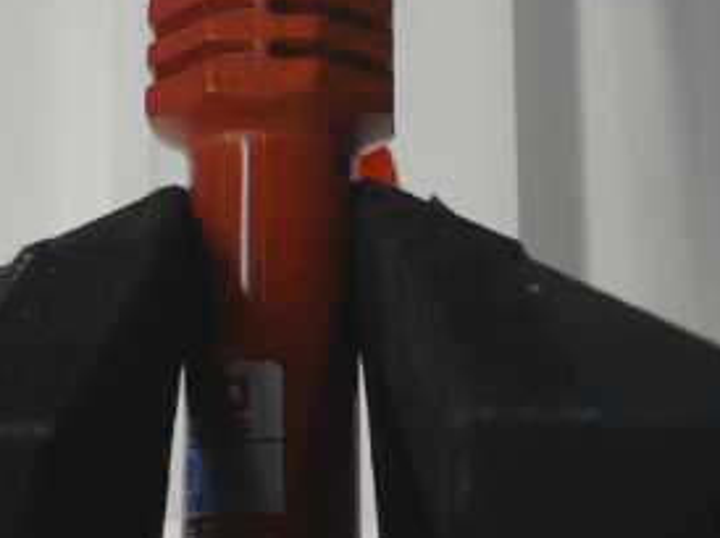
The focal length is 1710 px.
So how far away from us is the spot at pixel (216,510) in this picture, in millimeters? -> 153
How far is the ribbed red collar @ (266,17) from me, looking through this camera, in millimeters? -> 154
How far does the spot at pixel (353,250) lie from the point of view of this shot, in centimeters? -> 15.6
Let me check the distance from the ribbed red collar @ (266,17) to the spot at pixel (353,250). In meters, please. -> 0.023
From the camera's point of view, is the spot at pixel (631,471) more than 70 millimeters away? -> yes
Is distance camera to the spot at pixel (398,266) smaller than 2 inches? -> no
